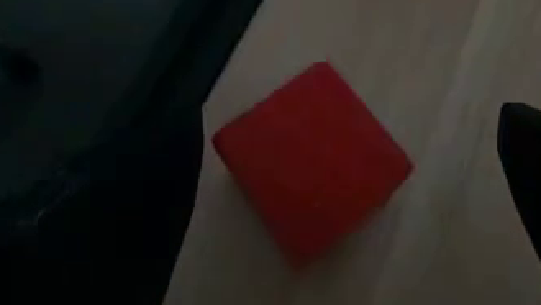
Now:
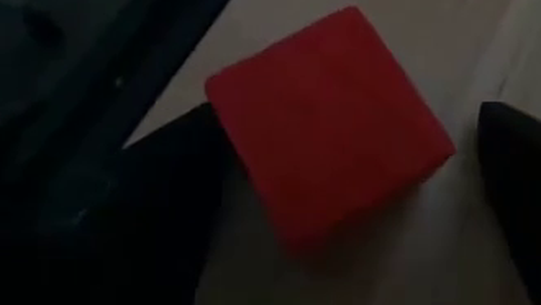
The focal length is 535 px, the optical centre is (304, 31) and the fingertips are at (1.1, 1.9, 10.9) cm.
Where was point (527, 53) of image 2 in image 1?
[483, 79]
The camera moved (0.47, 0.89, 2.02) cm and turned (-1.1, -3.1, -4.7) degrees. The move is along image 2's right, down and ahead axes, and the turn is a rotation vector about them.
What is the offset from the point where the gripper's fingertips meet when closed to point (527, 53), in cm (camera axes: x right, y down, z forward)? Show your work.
In image 1: (483, 79)
Lens distortion: small
With the camera's turn undone = (483, 79) rotated by (1.1, 3.1, 4.7) degrees = (511, 85)
Disparity in y = 85 - 53 = 32 px
Pixels from centre = 85 - 31 = 54 px
Depth = (focal length * move down - pixels from centre * move ahead) / disparity = (535 * 0.89 - 54 * 2.02) / 32 = (476.15 - 109.08) / 32 = 367.07 / 32 = 11.5 cm
Right of the camera = (x - centre x) * depth / focal length = (527 - 304) * 11.5 / 535 = 4.8 cm
Down from the camera = (y - centre y) * depth / focal length = (53 - 31) * 11.5 / 535 = 0.5 cm
From the fingertips = (right, down, depth) - fingertips = (4.8, 0.5, 11.5) - (1.1, 1.9, 10.9) = (3.7, -1.4, 0.6) cm
Between the fingers? maybe
